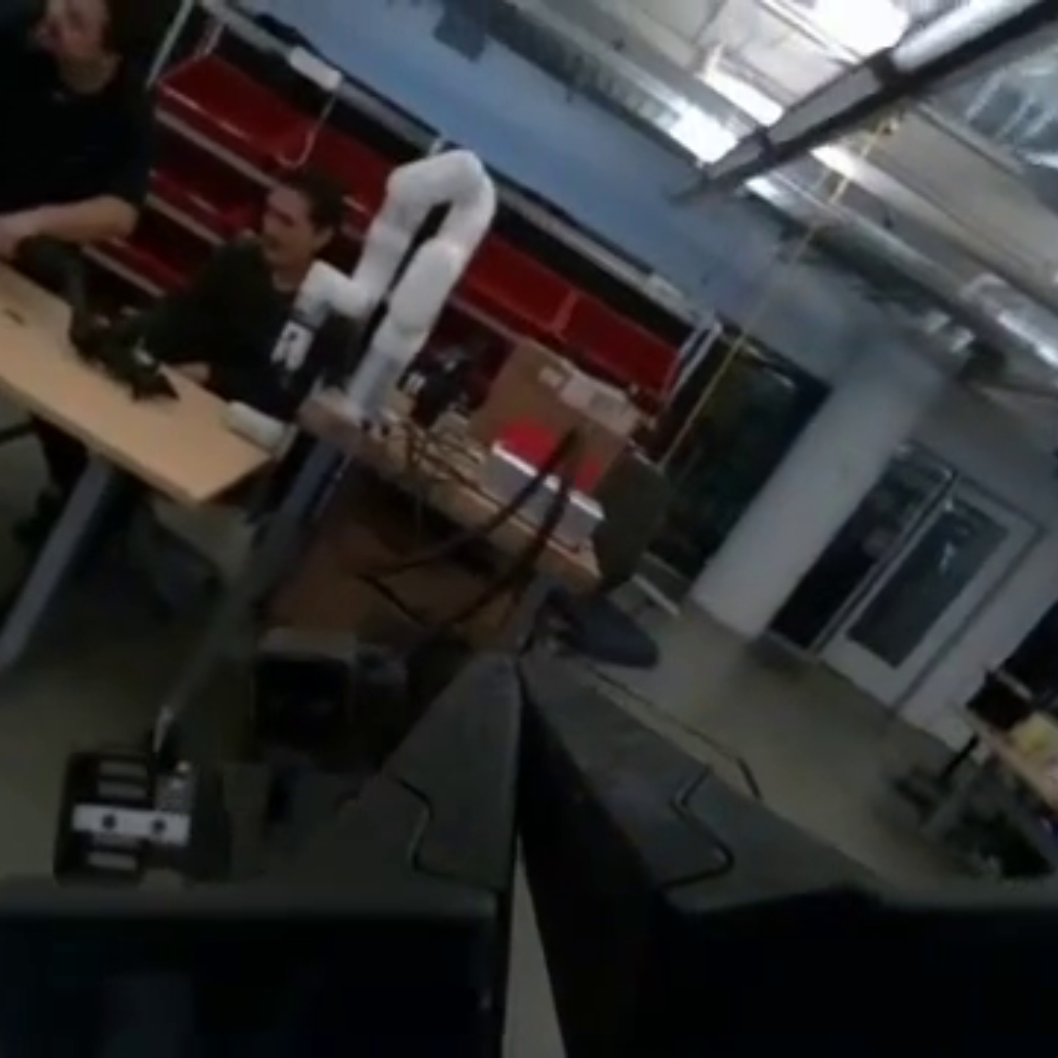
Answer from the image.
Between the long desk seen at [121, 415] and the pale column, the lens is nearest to the long desk.
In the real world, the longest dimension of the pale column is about 1.77 metres.
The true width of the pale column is 0.47 metres.
